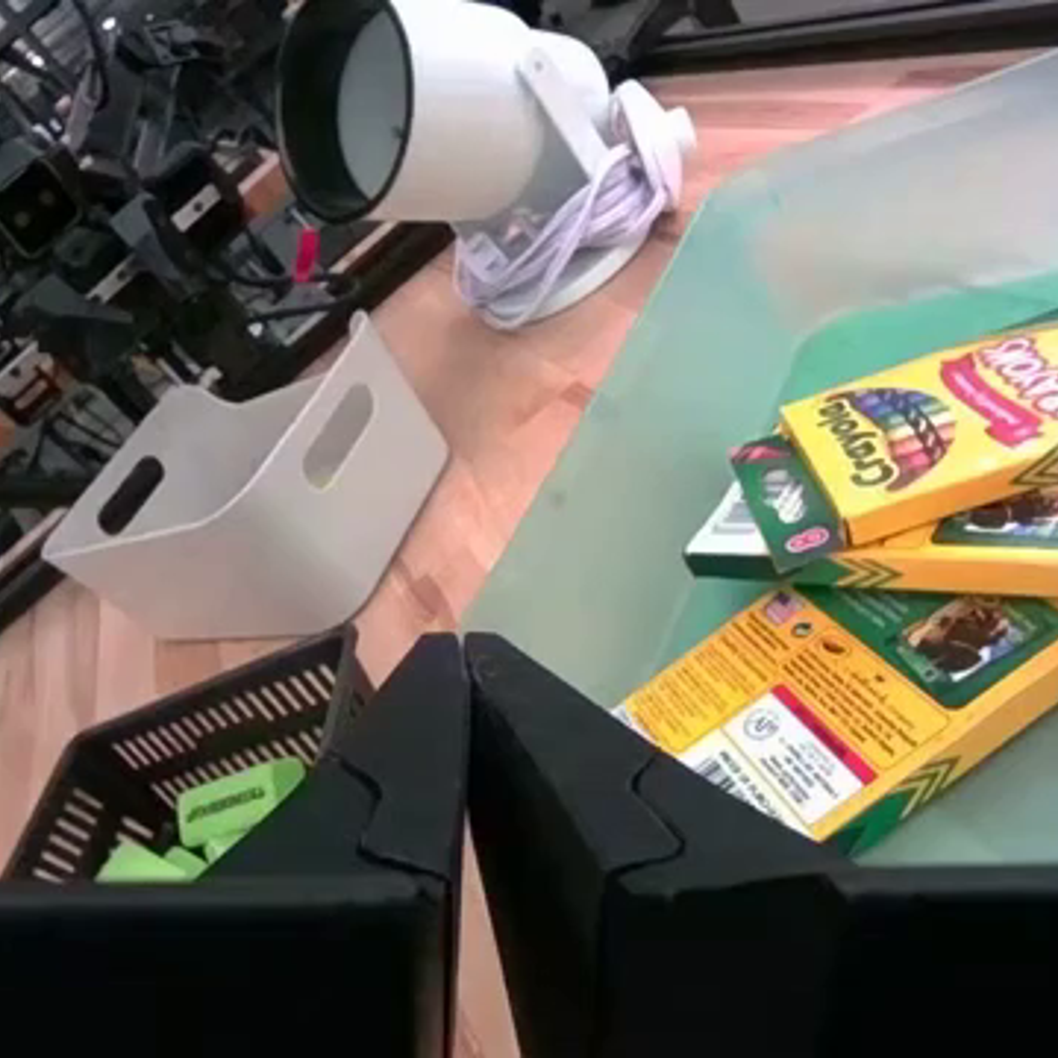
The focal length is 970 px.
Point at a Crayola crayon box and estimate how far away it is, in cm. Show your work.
Location: (844, 700)
Endpoints: (833, 589), (969, 769)
Size in the image = √((969 − 833)² + (769 − 589)²) = 226 px
Real size ≈ 5.7 cm
Distance from the camera = focal length × real size / size in the image = 970 × 5.7 / 226 = 24.5 cm
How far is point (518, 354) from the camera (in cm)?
51.1
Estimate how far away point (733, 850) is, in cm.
6.2
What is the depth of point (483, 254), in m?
0.531
